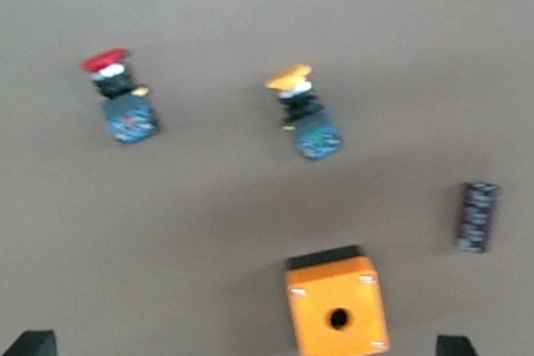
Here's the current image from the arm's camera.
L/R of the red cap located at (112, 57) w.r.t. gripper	Left.
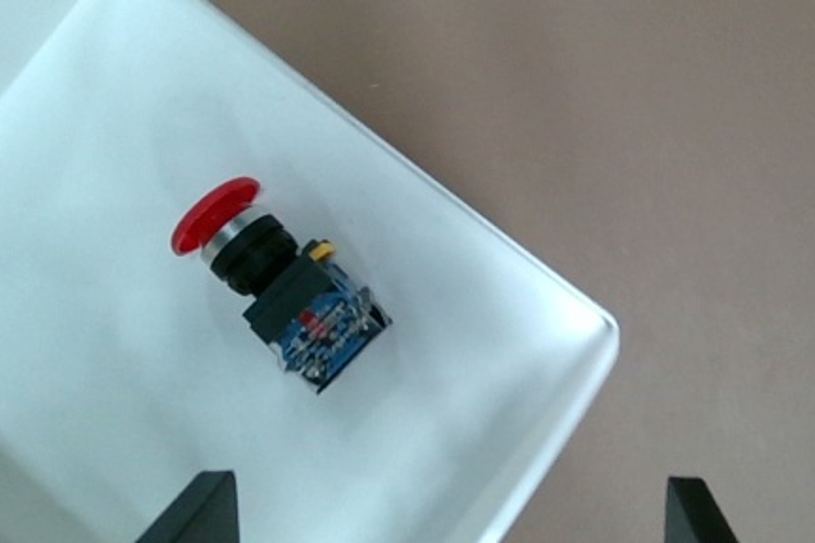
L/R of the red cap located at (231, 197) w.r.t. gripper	Left.
